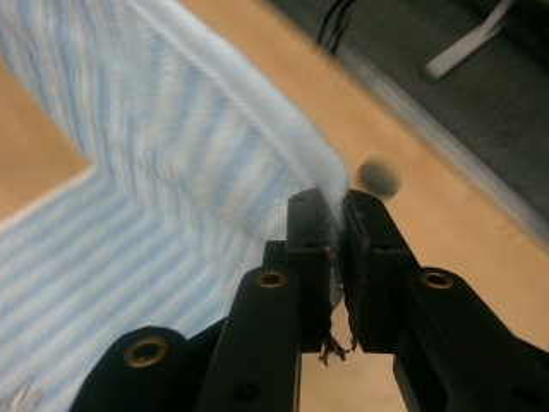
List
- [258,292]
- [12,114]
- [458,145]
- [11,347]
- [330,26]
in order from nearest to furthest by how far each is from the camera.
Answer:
1. [258,292]
2. [11,347]
3. [12,114]
4. [458,145]
5. [330,26]

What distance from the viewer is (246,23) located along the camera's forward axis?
0.46m

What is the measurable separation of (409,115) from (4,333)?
1.22m

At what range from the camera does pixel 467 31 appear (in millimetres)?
1442

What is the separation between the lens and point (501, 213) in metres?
0.41

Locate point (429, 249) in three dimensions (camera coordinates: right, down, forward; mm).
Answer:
(161, 45, 378)

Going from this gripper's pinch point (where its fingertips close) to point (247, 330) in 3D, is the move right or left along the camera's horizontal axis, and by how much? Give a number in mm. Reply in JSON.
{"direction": "left", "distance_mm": 19}

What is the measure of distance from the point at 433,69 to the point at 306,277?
143.5 cm

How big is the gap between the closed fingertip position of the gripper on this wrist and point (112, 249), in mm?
270

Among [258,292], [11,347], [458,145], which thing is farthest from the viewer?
[458,145]

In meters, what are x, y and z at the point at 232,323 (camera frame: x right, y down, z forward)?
(-0.007, 0.020, 0.062)

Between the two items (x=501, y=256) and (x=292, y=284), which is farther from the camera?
(x=501, y=256)

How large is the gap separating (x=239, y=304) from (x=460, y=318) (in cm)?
3.8

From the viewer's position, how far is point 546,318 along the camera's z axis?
14.41 inches

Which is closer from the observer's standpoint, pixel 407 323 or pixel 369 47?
pixel 407 323

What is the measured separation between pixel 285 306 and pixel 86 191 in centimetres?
33.1

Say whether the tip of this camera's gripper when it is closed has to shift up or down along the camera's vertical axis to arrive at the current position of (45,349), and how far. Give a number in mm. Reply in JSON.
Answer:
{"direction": "down", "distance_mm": 102}

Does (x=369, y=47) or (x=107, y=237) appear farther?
(x=369, y=47)

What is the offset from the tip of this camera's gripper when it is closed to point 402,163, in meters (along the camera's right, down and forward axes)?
(0.130, -0.056, 0.303)

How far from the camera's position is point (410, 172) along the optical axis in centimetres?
41.2

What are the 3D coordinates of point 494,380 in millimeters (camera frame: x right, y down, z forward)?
(30, 24, 48)

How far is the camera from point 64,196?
34.4 centimetres

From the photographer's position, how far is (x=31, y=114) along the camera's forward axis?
375 millimetres

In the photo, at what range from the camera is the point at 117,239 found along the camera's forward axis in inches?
13.17

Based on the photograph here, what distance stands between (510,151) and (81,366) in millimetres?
1380

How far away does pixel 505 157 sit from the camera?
1222 millimetres
